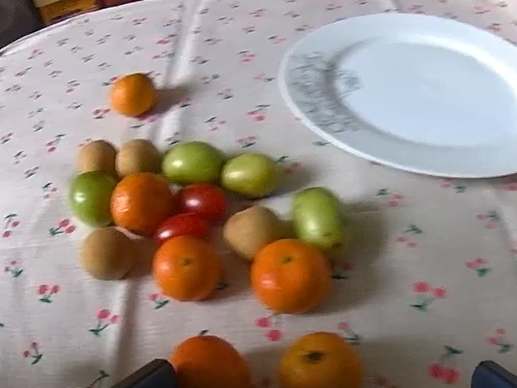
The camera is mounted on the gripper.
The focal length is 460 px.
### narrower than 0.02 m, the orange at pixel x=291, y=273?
no

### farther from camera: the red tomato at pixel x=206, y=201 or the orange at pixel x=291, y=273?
red tomato

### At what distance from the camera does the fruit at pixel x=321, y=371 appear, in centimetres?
15.8

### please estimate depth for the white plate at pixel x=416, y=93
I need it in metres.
0.296

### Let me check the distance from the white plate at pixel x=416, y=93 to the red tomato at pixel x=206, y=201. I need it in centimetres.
16.6

